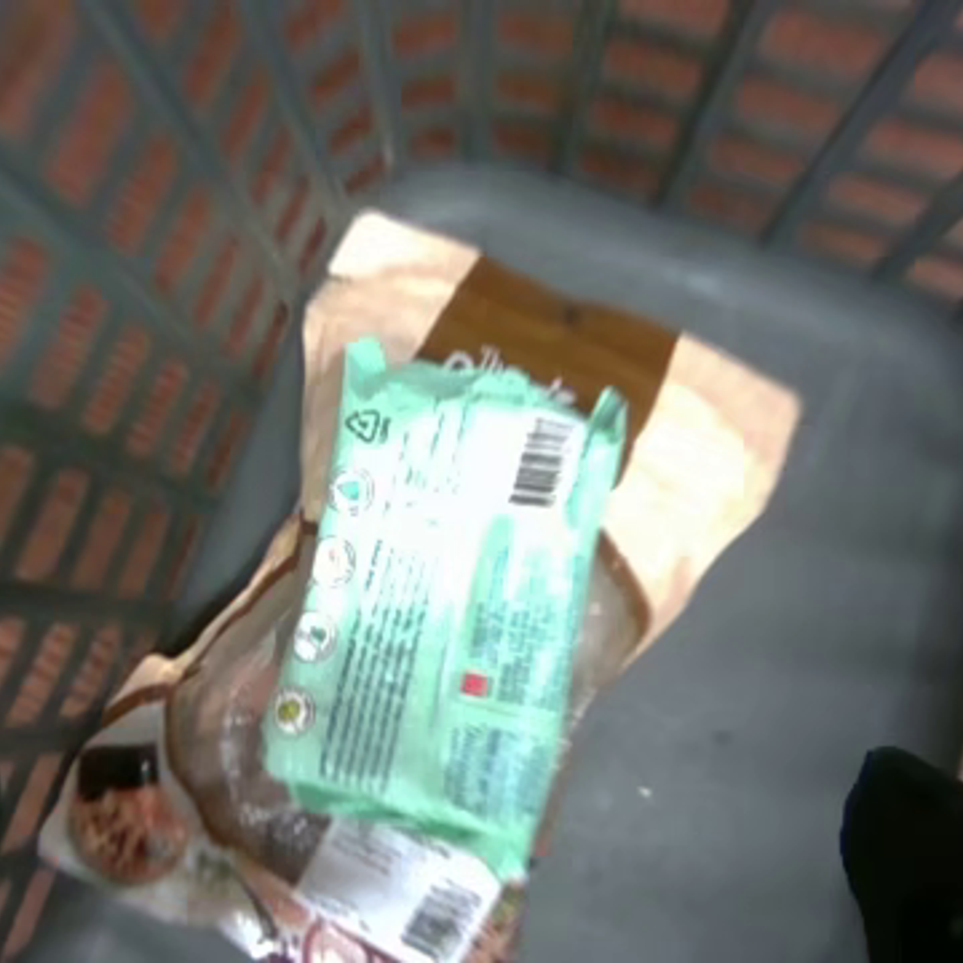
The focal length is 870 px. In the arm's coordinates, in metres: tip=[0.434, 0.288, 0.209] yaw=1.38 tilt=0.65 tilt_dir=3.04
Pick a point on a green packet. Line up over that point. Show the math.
Green packet: at (429, 664)
Where the gripper would land: (431, 713)
Gap right in the picture ≈ 0.000 m
Gap up in the picture ≈ 0.011 m
Picture right, in the arm's axes = (cos(yaw), sin(yaw)) = (cos(1.38), sin(1.38)) = (0.190, 0.982)
Picture up, in the arm's axes = (-sin(yaw), cos(yaw)) = (-0.982, 0.190)
Move = gap right × picture right + gap up × picture up = 0.000 × (0.190, 0.982) + 0.011 × (-0.982, 0.190) = (-0.011, 0.002) m
Target = tip + move = (0.434, 0.288) + (-0.011, 0.002) = (0.423, 0.290) m
Distance to move = √((-0.011)² + 0.002²) = 0.011 m
Lined up before the move (within 0.02 m)? 0.011 < 0.02, so yes
